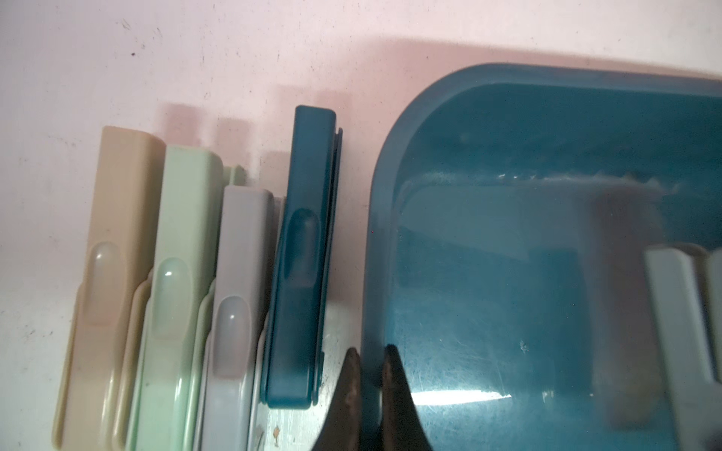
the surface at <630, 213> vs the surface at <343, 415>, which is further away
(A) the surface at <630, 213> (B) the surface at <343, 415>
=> (A) the surface at <630, 213>
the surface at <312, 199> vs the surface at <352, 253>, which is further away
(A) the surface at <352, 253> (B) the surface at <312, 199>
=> (A) the surface at <352, 253>
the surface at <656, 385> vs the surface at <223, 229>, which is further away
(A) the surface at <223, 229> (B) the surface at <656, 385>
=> (B) the surface at <656, 385>
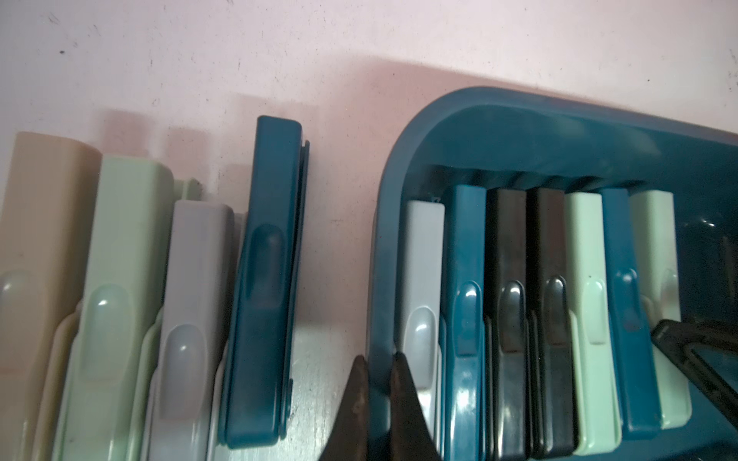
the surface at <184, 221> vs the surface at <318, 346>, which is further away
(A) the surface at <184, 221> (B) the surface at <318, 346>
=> (B) the surface at <318, 346>
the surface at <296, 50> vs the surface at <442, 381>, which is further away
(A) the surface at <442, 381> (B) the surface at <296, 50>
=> (B) the surface at <296, 50>
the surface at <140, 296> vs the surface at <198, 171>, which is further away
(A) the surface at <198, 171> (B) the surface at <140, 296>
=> (A) the surface at <198, 171>
